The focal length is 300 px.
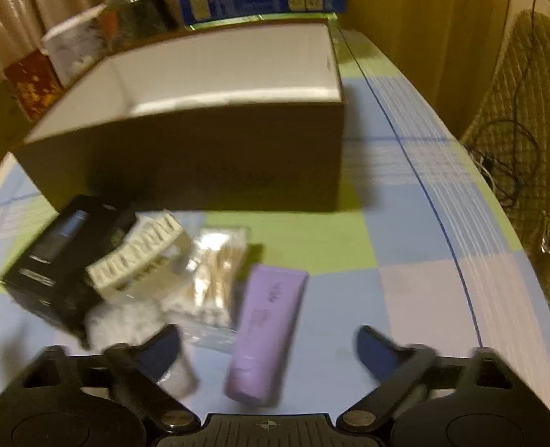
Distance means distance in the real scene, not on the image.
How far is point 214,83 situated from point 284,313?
1.228 feet

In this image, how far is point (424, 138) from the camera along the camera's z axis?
350 millimetres

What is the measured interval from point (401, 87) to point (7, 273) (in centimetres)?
56.0

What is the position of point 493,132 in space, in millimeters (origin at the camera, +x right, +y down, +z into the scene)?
(603, -268, 677)

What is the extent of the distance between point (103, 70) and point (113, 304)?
38.3 cm

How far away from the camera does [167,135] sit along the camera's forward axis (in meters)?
0.227

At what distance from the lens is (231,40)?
37.8 centimetres

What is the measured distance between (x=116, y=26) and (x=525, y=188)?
38.14 inches

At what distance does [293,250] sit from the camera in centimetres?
26.2

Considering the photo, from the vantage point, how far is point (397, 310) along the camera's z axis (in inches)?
8.54

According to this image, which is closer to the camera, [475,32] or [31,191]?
[31,191]

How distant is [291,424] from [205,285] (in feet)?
0.592

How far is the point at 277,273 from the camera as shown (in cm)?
23.5

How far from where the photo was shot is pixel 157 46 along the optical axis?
38.4 centimetres

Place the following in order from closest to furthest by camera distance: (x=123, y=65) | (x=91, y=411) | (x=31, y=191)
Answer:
(x=91, y=411) → (x=31, y=191) → (x=123, y=65)

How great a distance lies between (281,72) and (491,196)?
0.324 metres

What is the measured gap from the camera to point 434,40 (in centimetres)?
64.1

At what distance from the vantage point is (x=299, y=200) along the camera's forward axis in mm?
275

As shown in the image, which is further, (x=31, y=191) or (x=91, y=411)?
(x=31, y=191)

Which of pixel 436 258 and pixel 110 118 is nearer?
pixel 436 258

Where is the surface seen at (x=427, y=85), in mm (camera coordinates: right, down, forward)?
(438, -409, 753)

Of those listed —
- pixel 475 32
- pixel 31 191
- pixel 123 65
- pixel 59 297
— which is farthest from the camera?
pixel 475 32

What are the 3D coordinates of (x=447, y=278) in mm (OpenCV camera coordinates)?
(146, 43, 229)
